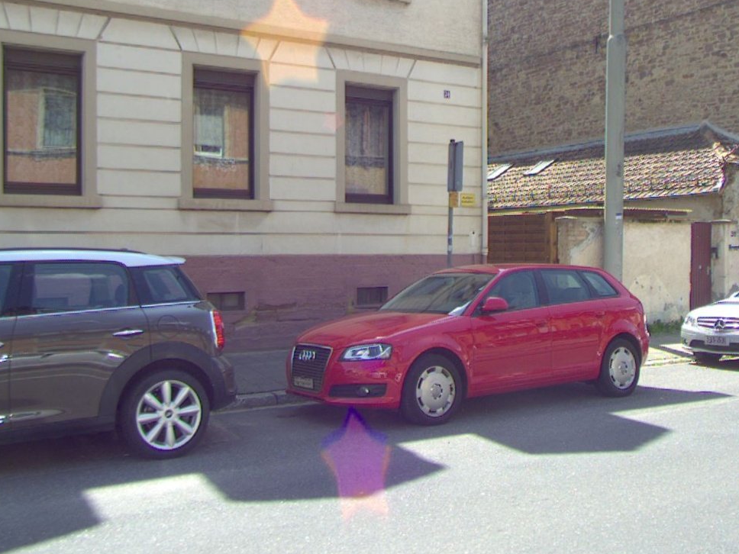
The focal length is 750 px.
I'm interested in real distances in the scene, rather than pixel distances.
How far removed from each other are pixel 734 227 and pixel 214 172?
1124cm

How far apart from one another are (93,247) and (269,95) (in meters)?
3.22

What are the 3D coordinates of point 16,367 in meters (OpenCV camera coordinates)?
(-2.41, 0.59, 5.11)

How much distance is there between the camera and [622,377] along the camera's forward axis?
8225 millimetres

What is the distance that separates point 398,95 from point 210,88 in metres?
3.03

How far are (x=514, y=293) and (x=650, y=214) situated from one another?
27.8ft

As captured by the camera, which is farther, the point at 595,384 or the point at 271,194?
the point at 271,194

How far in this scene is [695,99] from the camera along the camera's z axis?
805 inches

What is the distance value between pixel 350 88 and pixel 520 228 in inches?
190

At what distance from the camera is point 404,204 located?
39.3 feet

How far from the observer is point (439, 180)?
1226cm

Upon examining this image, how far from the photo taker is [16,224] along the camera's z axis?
359 inches

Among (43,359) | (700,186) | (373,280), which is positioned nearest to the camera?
(43,359)

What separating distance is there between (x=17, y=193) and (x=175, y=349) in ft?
15.7

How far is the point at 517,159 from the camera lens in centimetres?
2592

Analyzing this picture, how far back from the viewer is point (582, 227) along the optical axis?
45.3 ft

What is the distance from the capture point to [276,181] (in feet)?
35.5

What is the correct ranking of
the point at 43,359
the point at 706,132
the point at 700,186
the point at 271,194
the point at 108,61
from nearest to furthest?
the point at 43,359
the point at 108,61
the point at 271,194
the point at 700,186
the point at 706,132

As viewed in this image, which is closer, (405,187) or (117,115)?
(117,115)

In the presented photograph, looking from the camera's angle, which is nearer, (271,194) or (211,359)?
(211,359)

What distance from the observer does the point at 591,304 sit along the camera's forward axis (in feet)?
26.8

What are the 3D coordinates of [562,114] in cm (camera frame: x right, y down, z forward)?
(631, -514, 2453)

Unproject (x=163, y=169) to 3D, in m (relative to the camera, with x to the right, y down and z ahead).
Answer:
(-2.78, -1.40, 10.00)
